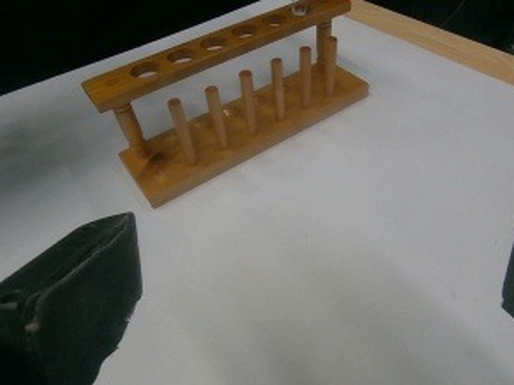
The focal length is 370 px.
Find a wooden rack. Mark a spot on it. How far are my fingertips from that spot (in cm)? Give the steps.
Where the fingertips would meet: at (312, 234), depth ~ 11.2 cm
Wooden rack: at (176, 158), depth ~ 31.7 cm
Forward = object depth - fingertip depth = 31.7 - 11.2 = 20.5 cm
Right of the fingertips ~ -9.9 cm
Down from the fingertips ~ -4.9 cm
Total distance = sqrt(forward**2 + right**2 + down**2) = sqrt(20.5**2 + (-9.9)**2 + (-4.9)**2) = 23.3 cm
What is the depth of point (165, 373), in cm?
21.7
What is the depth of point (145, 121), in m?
0.378
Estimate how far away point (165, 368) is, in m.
0.219
